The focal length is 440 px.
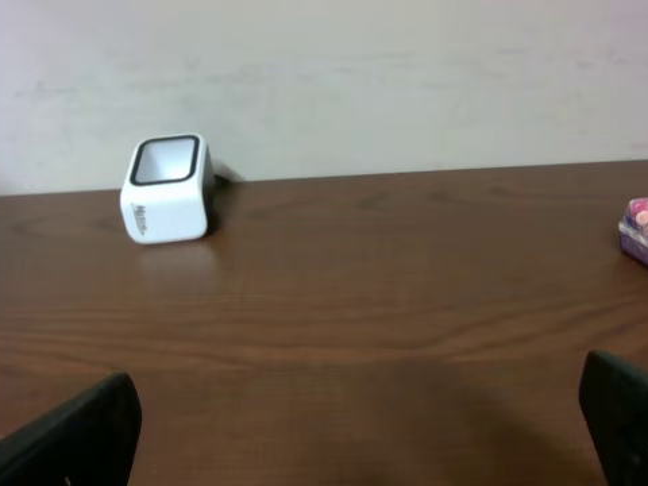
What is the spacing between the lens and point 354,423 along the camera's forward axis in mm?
280

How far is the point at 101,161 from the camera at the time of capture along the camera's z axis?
62.5 centimetres

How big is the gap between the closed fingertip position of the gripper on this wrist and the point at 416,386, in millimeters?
221

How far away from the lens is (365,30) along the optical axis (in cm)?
50.8

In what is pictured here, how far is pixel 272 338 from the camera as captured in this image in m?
0.355

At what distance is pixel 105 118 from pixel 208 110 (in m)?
0.140

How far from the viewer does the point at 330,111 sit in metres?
0.563

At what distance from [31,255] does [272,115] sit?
32.3cm

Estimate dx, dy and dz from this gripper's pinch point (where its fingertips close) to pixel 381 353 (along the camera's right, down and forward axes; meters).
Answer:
(0.039, 0.048, 0.233)

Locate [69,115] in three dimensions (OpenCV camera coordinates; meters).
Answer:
(-0.336, -0.169, 0.594)

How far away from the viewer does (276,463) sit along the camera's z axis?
0.862ft

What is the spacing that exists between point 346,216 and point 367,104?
0.502 ft

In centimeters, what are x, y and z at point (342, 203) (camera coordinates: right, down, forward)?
(2.3, -5.0, 54.6)

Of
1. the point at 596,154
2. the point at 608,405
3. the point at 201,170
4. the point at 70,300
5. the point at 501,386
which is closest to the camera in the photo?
the point at 608,405

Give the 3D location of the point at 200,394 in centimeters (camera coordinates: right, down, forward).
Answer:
(-8.6, 10.7, 31.3)

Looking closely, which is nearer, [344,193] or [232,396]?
[232,396]

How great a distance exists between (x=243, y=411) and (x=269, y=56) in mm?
413

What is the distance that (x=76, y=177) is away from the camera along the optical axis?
643 millimetres

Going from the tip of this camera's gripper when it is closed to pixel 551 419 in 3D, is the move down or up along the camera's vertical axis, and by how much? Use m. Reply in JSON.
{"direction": "down", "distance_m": 0.076}

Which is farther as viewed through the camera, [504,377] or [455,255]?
[455,255]

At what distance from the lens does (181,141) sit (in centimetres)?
52.5

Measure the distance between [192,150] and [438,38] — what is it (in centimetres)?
31.6

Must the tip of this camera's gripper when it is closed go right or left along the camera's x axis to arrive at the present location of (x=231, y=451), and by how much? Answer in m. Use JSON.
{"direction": "left", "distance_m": 0.062}

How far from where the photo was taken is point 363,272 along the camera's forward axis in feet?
1.373

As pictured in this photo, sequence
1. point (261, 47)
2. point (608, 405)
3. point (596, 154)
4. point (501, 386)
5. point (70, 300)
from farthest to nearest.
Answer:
point (596, 154) → point (261, 47) → point (70, 300) → point (501, 386) → point (608, 405)

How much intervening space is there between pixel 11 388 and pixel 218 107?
1.247 ft

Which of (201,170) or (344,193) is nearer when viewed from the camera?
(201,170)
